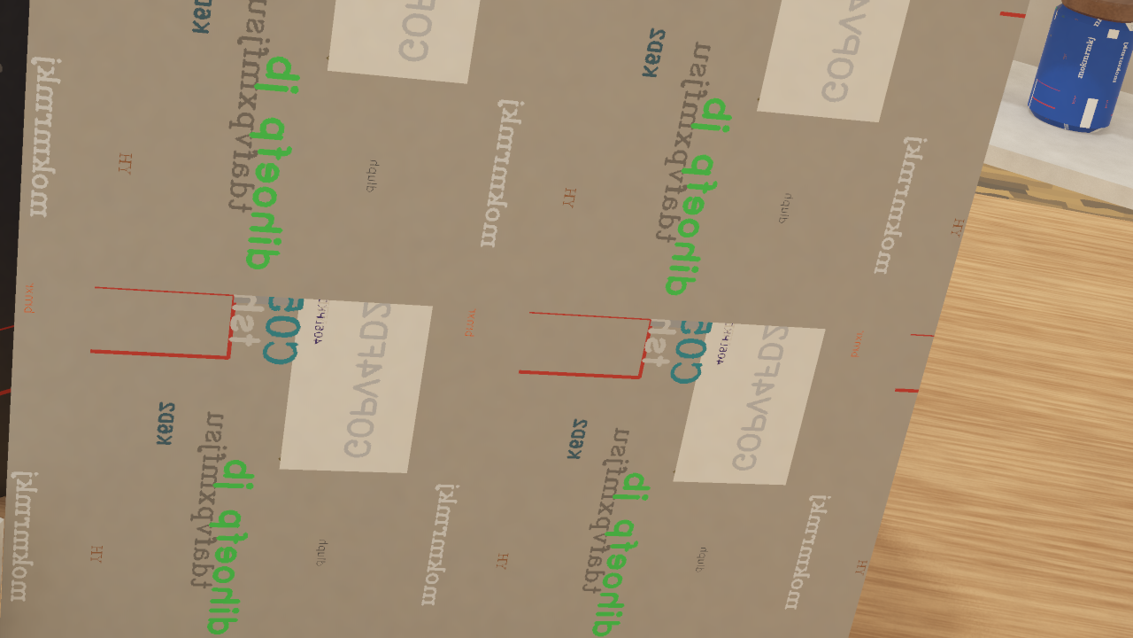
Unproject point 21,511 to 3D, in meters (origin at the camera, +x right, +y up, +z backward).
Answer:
(-0.086, -0.030, -0.281)

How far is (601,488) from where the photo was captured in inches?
11.96

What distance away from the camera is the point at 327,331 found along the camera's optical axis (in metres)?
0.279

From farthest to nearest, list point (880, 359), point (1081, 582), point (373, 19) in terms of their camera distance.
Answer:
1. point (1081, 582)
2. point (880, 359)
3. point (373, 19)

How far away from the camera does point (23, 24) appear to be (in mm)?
365

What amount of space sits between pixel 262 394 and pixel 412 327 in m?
0.026

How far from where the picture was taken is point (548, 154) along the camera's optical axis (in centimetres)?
27.4

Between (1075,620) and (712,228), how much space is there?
21.0 centimetres

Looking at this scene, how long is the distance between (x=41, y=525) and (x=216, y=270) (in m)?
0.052

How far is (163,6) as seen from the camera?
251mm

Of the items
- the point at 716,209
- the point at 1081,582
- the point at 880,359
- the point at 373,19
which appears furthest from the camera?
the point at 1081,582

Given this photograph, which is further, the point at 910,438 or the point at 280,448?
the point at 910,438

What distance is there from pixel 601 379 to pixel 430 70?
0.202 ft

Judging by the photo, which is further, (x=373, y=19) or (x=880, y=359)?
(x=880, y=359)

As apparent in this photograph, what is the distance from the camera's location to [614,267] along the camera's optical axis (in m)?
0.285

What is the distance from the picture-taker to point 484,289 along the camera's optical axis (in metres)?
0.282

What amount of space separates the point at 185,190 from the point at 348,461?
5.4 cm

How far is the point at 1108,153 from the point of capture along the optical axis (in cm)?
141.4

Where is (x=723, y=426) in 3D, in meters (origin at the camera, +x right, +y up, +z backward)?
(0.027, -0.018, -0.304)

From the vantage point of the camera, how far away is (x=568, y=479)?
30.2cm

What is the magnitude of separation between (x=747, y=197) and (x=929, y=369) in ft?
0.984

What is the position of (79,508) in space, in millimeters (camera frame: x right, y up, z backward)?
(-77, -30, -283)
